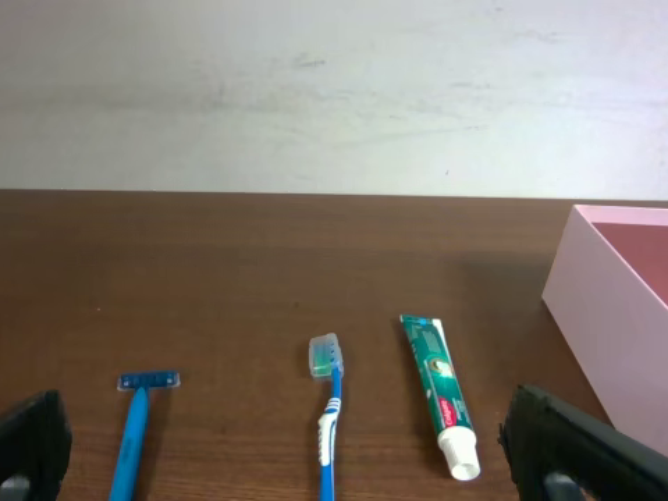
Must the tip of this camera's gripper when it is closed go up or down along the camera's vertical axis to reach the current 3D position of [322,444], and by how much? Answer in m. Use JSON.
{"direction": "down", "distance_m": 0.081}

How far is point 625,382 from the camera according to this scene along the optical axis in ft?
1.00

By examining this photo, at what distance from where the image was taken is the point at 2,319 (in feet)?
1.21

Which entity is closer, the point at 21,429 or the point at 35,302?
the point at 21,429

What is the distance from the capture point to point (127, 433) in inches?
10.31

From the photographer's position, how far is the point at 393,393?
0.32 meters

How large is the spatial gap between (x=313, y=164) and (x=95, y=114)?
30.2cm

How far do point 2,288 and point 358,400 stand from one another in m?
0.36

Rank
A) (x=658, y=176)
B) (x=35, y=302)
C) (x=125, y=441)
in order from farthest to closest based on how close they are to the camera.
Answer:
(x=658, y=176) → (x=35, y=302) → (x=125, y=441)

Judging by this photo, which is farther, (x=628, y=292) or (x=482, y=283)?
(x=482, y=283)

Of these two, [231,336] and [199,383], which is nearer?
[199,383]

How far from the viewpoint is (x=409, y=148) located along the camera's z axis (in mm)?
602

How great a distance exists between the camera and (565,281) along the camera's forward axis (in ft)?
1.29

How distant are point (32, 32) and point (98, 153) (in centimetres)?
16.3

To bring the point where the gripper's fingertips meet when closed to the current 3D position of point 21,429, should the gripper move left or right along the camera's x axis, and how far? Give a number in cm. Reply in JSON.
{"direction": "left", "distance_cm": 4.5}

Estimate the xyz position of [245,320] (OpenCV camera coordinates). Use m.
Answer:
(-0.077, 0.060, 0.384)

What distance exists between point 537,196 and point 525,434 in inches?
23.73

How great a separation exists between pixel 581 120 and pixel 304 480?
0.54m

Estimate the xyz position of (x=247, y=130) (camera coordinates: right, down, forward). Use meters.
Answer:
(-0.116, -0.159, 0.590)

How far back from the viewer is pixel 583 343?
1.174 ft

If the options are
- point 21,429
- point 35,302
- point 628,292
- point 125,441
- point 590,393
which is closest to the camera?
point 21,429

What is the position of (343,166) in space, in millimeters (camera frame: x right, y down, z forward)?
(10, -114, 616)

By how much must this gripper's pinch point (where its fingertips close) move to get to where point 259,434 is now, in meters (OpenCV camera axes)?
(-0.038, 0.084, 0.190)

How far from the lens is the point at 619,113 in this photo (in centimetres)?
58.0

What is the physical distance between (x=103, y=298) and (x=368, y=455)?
0.28 m

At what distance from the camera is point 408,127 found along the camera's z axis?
58.8cm

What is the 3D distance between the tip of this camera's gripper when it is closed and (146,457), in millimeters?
220
